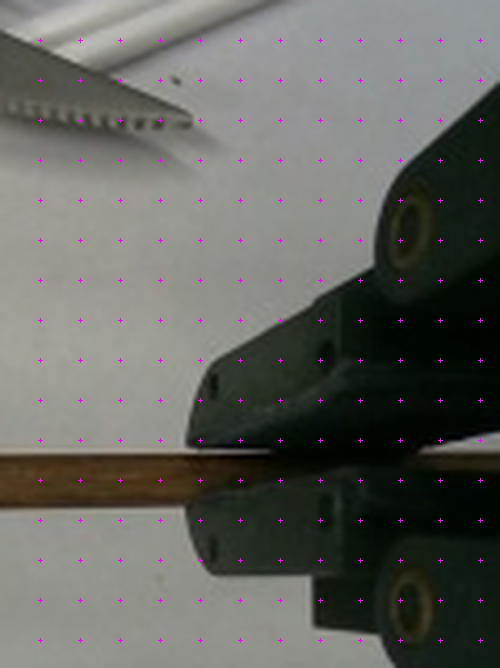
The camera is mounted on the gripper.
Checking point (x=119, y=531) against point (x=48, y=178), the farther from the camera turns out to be point (x=48, y=178).
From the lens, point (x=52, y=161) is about 17.4 centimetres away.
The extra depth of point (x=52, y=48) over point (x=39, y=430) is 3.1 centimetres.
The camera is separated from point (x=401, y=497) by 7.5 centimetres.
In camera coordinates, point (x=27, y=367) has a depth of 15.9 centimetres.
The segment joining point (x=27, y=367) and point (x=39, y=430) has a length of 1.2 centimetres.
